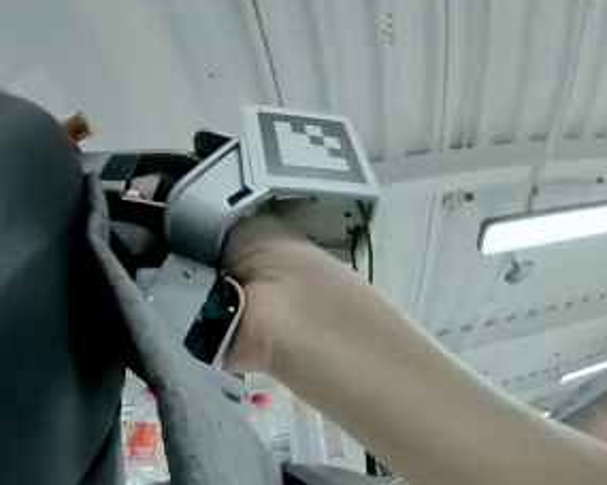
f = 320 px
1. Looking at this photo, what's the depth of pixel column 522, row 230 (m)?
1.635 m.
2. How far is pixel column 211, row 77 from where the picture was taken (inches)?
47.6 in.
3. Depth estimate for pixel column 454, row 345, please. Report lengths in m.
2.912 m.
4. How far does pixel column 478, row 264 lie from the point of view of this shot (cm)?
230.3 cm.
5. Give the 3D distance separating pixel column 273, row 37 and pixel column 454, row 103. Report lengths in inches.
34.4 in.
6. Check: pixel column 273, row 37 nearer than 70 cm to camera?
No.
